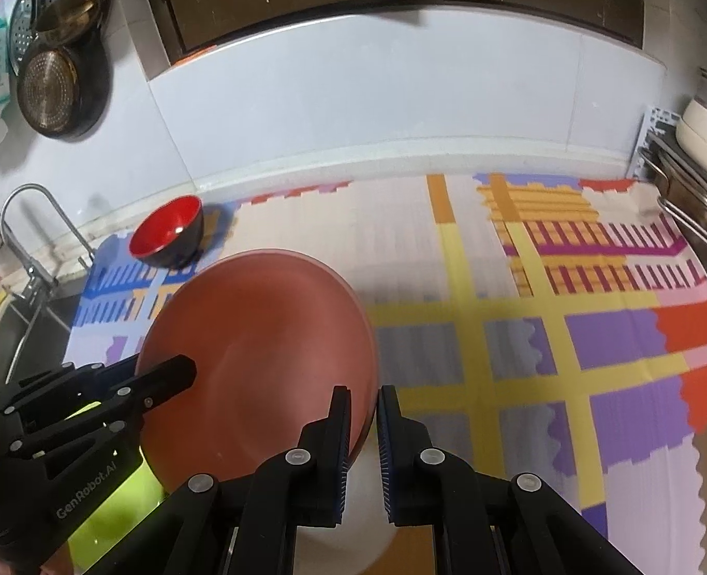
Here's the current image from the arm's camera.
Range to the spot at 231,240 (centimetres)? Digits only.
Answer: 39.8
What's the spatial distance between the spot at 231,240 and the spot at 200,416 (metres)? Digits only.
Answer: 0.293
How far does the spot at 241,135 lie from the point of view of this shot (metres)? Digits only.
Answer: 0.381
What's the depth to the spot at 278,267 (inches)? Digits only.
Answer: 6.1
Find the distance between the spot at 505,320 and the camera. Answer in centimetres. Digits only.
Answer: 25.9
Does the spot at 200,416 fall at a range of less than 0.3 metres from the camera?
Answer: Yes
